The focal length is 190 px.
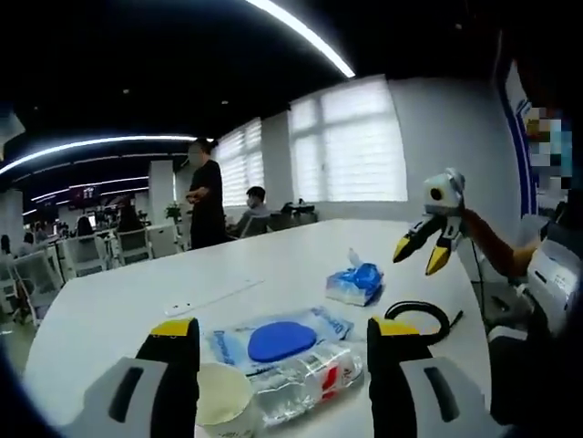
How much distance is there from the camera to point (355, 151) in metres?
2.291

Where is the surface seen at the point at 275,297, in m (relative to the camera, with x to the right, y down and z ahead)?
(-0.029, 0.158, 0.448)

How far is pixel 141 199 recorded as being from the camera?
415.1 centimetres

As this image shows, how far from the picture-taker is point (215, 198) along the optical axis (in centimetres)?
177.4

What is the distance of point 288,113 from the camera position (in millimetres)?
2919

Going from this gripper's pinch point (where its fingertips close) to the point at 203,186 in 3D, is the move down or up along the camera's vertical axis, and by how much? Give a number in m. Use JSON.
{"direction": "up", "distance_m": 0.472}

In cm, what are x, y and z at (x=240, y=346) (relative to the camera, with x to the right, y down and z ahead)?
(-7.3, 17.7, 25.4)

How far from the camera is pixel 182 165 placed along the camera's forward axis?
4.721m

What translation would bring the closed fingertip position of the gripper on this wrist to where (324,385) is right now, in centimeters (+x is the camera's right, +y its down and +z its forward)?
(4.1, 11.0, 2.7)

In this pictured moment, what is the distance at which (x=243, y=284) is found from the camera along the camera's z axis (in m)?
0.527

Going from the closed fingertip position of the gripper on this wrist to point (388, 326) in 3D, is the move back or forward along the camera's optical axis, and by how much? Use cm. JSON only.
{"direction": "back", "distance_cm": 3.7}

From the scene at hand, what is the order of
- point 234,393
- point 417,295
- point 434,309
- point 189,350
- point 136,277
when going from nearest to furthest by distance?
point 189,350, point 234,393, point 434,309, point 417,295, point 136,277

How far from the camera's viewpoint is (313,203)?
287.8 centimetres

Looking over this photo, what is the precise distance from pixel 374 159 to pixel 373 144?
0.196m

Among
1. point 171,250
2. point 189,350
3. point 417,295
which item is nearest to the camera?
point 189,350

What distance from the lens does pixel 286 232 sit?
4.343 feet

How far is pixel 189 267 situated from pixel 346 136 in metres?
2.500

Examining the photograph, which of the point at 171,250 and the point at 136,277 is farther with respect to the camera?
the point at 171,250

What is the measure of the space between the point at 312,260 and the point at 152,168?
5.484m

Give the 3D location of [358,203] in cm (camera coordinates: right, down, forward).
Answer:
(92.7, -35.7, 239.5)

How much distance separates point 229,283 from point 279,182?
2922 mm

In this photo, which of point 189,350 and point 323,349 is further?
point 323,349

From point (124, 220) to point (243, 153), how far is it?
275.9 cm

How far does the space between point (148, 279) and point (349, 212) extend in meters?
2.404

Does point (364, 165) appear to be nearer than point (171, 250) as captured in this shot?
Yes

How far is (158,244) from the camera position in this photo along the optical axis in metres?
2.633

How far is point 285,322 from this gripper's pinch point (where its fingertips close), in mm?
217
